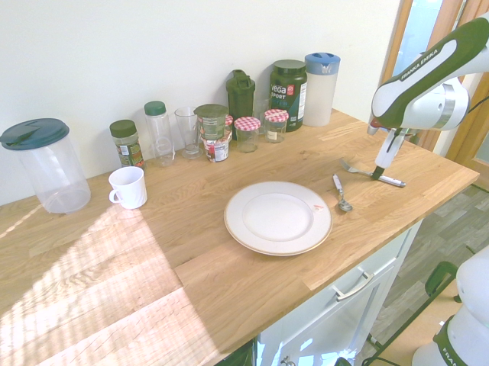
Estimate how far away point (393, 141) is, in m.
0.683
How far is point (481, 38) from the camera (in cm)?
41.7
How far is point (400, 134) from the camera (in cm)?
71.9
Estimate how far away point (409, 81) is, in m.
0.536
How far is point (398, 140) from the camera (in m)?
0.698
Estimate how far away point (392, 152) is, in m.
0.702
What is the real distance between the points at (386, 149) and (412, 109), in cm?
14.8
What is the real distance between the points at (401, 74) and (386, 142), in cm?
18.4
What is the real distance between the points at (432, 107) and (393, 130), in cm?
15.9
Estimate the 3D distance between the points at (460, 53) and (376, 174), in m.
0.444
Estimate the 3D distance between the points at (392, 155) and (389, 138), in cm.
4.0
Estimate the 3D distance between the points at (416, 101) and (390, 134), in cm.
15.7
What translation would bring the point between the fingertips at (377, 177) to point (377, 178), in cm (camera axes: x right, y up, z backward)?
-0.3, -0.5, 1.3
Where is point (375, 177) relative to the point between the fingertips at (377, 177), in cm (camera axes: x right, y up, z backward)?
-0.9, 0.0, 1.1
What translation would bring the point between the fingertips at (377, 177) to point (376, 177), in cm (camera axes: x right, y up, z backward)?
-0.8, 0.0, 1.3
